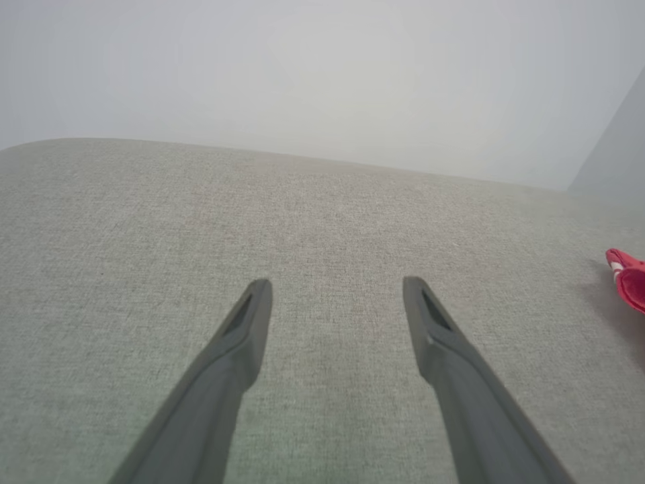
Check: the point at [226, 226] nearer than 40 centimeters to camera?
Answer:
yes
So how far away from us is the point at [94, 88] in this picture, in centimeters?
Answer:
51.6
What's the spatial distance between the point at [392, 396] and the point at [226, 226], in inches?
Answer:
6.4
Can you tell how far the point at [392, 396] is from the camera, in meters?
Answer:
0.157
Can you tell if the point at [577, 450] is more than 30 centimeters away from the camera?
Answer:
no
